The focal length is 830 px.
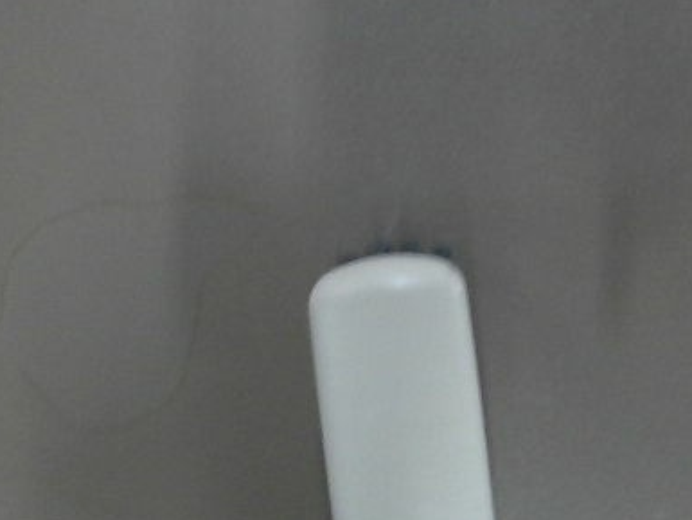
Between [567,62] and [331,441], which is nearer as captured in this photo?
[331,441]

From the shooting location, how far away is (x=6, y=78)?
10.05 inches

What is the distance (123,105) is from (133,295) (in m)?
0.057

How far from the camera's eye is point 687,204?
23.7 centimetres

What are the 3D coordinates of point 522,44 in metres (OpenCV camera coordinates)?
(0.051, -0.062, 0.239)

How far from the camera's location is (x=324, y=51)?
24.5 centimetres

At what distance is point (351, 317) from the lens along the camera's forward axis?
193 mm

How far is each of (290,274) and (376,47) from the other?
0.234 feet

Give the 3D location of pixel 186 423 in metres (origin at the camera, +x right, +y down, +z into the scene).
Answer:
(-0.049, 0.050, 0.257)

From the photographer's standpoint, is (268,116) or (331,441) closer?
(331,441)

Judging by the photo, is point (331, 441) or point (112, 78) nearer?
point (331, 441)

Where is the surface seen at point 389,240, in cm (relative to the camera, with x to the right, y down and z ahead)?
(1.3, -0.6, 24.7)

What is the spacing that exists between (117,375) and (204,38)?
10.5 centimetres

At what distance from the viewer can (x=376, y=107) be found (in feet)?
0.802

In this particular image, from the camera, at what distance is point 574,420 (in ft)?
0.803

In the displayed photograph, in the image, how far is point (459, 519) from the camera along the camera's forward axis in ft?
0.636

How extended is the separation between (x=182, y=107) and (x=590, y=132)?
0.120 m

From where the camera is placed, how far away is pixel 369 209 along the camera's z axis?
9.72 inches

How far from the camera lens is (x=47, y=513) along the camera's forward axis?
264 millimetres

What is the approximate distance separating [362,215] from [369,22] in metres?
0.056

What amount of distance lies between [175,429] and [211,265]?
52 millimetres
